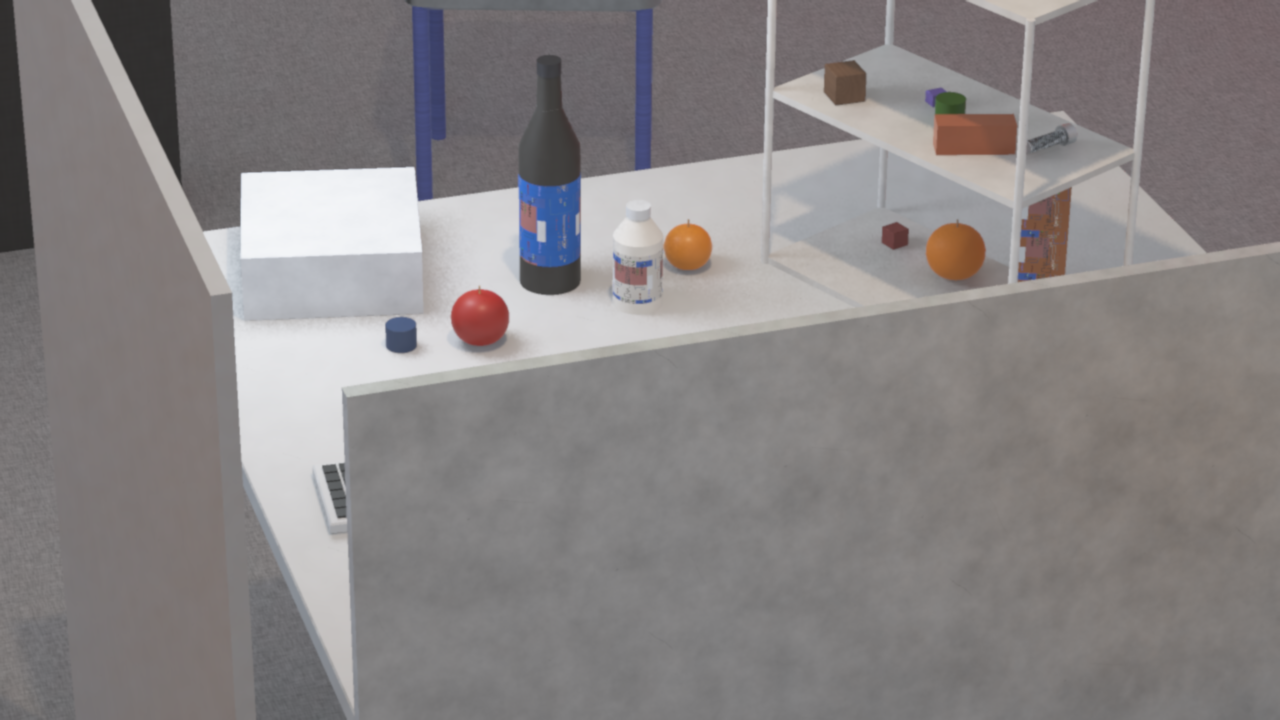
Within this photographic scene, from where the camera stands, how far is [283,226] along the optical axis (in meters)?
4.294

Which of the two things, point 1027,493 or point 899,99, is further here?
point 899,99

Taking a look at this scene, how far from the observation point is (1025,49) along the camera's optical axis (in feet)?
12.887

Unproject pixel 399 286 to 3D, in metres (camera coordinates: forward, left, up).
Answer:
(4.261, 0.292, 0.089)

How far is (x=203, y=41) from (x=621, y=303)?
2750mm

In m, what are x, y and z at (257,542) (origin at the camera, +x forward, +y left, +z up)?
(5.267, 0.574, -0.274)

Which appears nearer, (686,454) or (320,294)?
(686,454)

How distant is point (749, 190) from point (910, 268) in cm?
30.3

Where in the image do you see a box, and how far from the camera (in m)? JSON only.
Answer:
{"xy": [330, 244], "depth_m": 4.254}

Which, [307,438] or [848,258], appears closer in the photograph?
[307,438]

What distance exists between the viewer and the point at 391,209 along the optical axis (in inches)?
170.73

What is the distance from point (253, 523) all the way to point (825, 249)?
127.3 cm

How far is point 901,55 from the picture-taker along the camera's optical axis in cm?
438.1

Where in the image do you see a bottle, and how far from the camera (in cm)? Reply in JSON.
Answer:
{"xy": [638, 261], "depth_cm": 424.9}

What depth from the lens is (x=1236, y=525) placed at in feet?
12.197

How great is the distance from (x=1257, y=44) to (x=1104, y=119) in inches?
19.10

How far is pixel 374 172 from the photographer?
174.23 inches

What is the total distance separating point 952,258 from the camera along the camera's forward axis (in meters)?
4.309

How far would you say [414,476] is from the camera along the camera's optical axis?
3.357 meters
